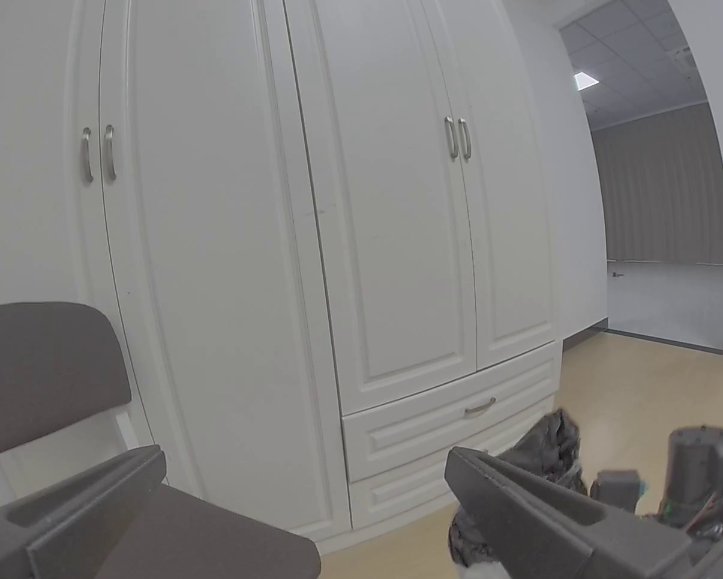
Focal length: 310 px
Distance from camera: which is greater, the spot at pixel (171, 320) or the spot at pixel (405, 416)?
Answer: I think the spot at pixel (405, 416).
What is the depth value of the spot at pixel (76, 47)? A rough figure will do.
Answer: Around 36 centimeters.
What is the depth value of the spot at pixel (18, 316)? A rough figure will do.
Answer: Somewhere near 28 centimeters.
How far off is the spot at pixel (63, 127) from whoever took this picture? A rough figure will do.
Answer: The camera is 38 centimeters from the spot at pixel (63, 127).
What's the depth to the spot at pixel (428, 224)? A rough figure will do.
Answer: Close to 72 centimeters.
